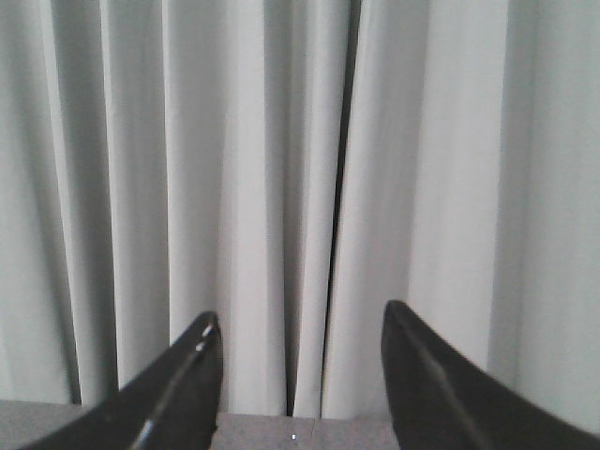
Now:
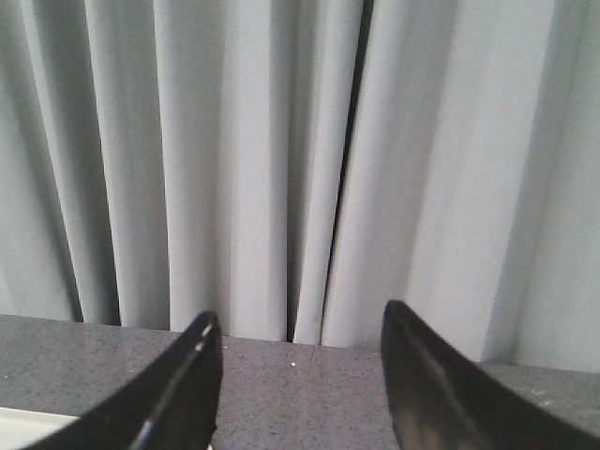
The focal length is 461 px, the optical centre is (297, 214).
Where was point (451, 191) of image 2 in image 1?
[434, 254]
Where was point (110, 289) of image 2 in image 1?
[109, 369]
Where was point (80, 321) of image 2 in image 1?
[78, 403]
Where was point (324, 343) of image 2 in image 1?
[325, 416]
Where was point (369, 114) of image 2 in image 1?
[353, 185]
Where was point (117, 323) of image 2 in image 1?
hidden
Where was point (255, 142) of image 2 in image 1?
[252, 214]
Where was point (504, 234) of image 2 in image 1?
[488, 292]
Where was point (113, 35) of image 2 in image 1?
[128, 129]
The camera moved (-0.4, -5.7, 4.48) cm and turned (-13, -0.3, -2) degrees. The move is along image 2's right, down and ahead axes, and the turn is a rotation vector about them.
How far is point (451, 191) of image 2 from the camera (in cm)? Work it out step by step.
Match in image 1: (434, 254)
Lens distortion: small
Corrected for the turn = (434, 254) rotated by (13, 0.3, 2) degrees = (438, 154)
Disparity in y = 154 - 191 = -37 px
Pixels from centre = 154 - 214 = -60 px
Depth = (focal length * move down - pixels from centre * move ahead) / disparity = (461 * (-5.7) - (-60) * 4.48) / (-37) = (-2627.7 - (-268.8)) / (-37) = -2358.9 / (-37) = 63.8 cm
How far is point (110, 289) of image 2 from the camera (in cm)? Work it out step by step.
Match in image 1: (109, 369)
Lens distortion: small
Corrected for the turn = (109, 369) rotated by (13, 0.3, 2) degrees = (117, 253)
Disparity in y = 253 - 289 = -36 px
Pixels from centre = 253 - 214 = 39 px
Depth = (focal length * move down - pixels from centre * move ahead) / disparity = (461 * (-5.7) - 39 * 4.48) / (-36) = (-2627.7 - 174.72) / (-36) = -2802.42 / (-36) = 77.8 cm
